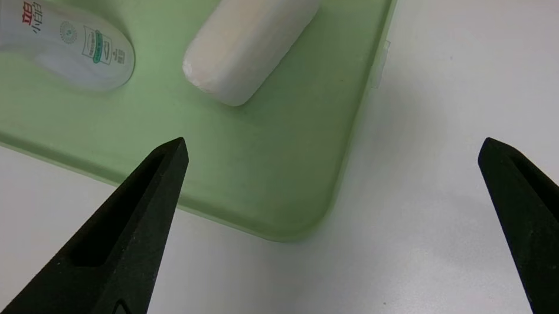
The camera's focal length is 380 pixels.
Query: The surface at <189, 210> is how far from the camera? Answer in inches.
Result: The depth is 10.3 inches.
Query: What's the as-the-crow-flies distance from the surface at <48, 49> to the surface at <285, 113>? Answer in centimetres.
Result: About 13.5 centimetres apart.
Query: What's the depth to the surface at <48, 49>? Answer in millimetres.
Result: 209 millimetres from the camera.
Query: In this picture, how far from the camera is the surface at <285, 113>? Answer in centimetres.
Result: Depth: 25.0 centimetres.
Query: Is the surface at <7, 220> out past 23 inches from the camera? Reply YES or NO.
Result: NO
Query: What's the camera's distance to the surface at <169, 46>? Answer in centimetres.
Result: It's 27.0 centimetres away.
